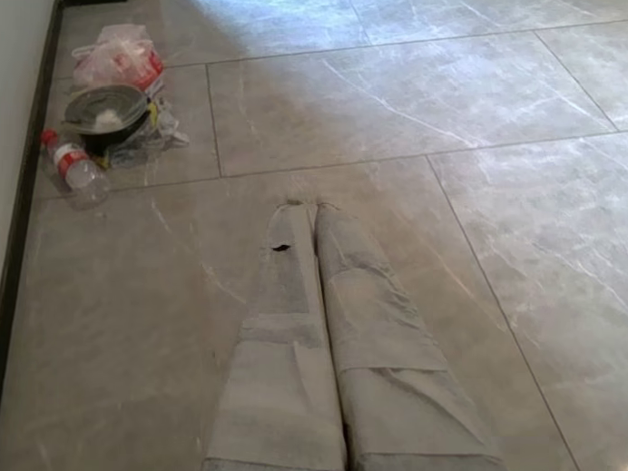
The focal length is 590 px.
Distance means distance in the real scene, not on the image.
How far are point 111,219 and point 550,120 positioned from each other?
912mm

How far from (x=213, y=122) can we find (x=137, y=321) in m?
0.516

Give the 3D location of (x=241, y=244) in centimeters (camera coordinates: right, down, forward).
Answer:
(-12.8, 1.7, 102.0)

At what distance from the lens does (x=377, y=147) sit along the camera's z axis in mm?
1206

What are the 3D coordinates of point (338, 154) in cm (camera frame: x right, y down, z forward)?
(4.3, -15.9, 118.6)

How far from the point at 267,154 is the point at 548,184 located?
0.534 meters

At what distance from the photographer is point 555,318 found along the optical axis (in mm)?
939

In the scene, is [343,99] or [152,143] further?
[343,99]

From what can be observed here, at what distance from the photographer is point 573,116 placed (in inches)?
50.82

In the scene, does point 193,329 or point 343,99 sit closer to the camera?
point 193,329

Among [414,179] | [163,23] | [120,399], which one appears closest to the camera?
[120,399]

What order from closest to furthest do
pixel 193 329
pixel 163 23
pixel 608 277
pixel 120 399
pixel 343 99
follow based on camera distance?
pixel 120 399 < pixel 193 329 < pixel 608 277 < pixel 343 99 < pixel 163 23

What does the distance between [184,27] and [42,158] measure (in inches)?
22.33

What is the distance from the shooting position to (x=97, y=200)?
108.1 cm

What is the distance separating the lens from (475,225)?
42.07 inches

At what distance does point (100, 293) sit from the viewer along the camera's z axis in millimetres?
935

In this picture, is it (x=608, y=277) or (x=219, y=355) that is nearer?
(x=219, y=355)

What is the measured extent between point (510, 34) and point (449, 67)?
0.233 m

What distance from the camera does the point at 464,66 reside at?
1.413 metres

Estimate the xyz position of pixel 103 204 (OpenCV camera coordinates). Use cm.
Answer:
(-39.5, -5.7, 107.5)

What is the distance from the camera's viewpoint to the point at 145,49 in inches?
50.49

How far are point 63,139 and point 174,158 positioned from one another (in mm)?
215

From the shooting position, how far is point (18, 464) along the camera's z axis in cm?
74.2
